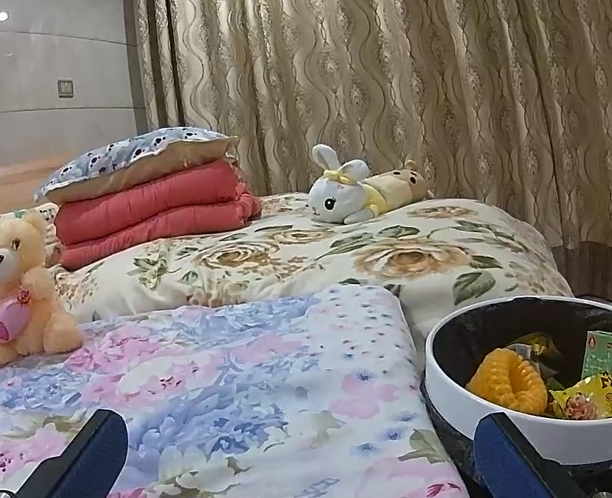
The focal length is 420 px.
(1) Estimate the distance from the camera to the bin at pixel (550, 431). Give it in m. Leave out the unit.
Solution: 0.18
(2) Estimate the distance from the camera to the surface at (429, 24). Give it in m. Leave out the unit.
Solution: 1.50
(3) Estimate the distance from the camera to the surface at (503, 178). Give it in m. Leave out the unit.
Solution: 1.52
